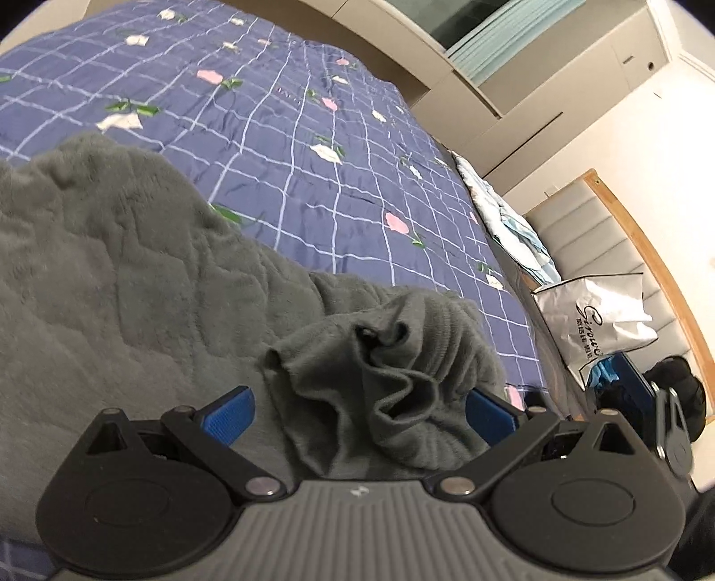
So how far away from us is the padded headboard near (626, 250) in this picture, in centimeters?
about 120.8 centimeters
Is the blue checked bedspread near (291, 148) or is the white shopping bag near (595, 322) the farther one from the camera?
the white shopping bag
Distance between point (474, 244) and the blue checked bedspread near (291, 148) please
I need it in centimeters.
about 39.1 centimeters
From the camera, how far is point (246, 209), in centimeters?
about 26.8 centimeters
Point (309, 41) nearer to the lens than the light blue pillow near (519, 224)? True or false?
true
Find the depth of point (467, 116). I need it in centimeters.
about 166.1 centimeters
